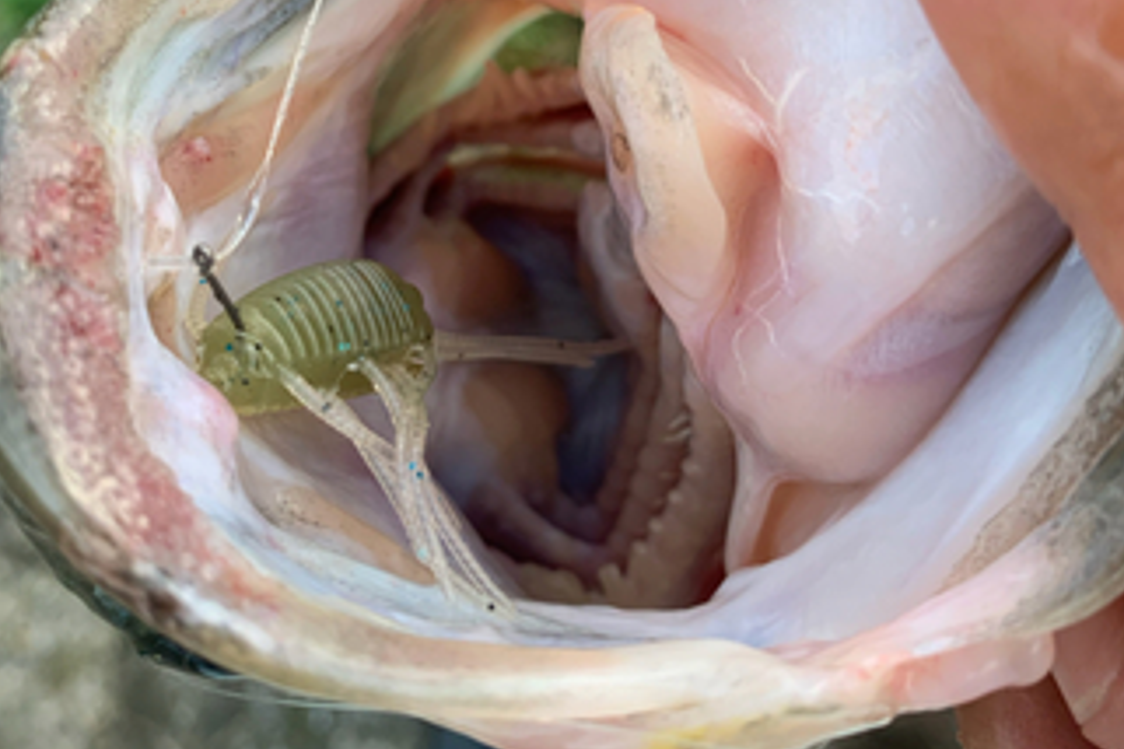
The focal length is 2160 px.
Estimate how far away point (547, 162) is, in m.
0.238
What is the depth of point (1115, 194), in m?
0.161
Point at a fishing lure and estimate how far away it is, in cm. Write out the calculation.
Pixel: (355, 362)
Endpoints: (257, 180), (509, 614)
Apparent span = √((509 − 257)² + (614 − 180)²) = 502 px
Physical span ≈ 4.2 cm
Depth = focal length × physical span / apparent span = 2160 × 4.2 / 502 = 18.1 cm
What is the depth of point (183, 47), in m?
0.180
